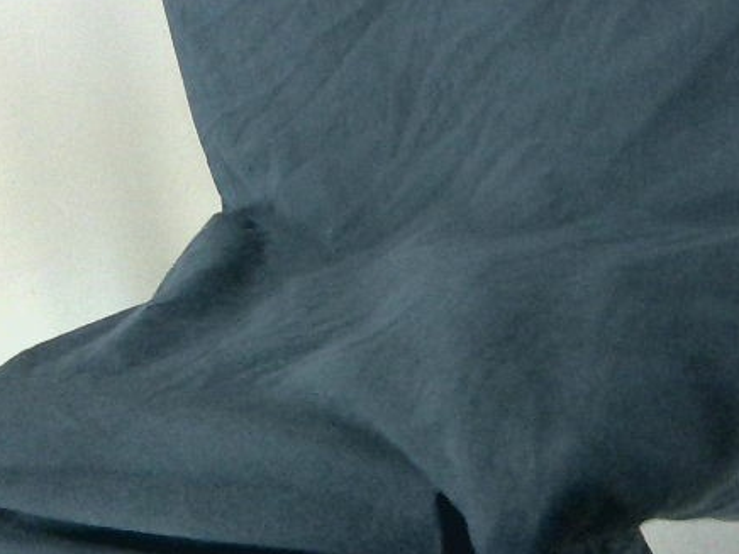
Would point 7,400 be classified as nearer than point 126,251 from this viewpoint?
Yes

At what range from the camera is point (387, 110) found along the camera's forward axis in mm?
404

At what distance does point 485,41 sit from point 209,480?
0.228m

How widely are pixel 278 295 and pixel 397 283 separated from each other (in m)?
0.090

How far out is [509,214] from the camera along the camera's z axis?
1.109ft

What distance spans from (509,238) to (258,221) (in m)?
0.181

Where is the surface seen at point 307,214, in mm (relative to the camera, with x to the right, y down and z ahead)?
(-34, -35, 435)

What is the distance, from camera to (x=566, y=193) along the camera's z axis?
1.062 feet

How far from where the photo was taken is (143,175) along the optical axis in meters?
0.488

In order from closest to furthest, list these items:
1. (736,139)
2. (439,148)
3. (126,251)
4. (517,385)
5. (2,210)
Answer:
(517,385) → (736,139) → (439,148) → (126,251) → (2,210)

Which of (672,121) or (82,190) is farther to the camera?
(82,190)

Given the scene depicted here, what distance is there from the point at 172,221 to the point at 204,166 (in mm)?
41

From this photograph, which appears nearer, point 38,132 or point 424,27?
point 424,27

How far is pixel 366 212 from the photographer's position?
0.409 m

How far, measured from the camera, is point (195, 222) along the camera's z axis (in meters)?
0.451

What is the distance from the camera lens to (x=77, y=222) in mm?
541

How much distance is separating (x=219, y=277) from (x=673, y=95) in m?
0.250

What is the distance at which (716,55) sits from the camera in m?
0.283

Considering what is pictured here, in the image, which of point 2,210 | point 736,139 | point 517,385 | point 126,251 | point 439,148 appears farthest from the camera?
point 2,210

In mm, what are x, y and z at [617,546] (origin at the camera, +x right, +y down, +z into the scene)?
(63, 68, 195)

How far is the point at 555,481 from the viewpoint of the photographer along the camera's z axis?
0.197 meters

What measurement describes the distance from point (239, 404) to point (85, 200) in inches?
10.58

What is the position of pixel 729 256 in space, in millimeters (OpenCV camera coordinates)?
(120, -7, 253)
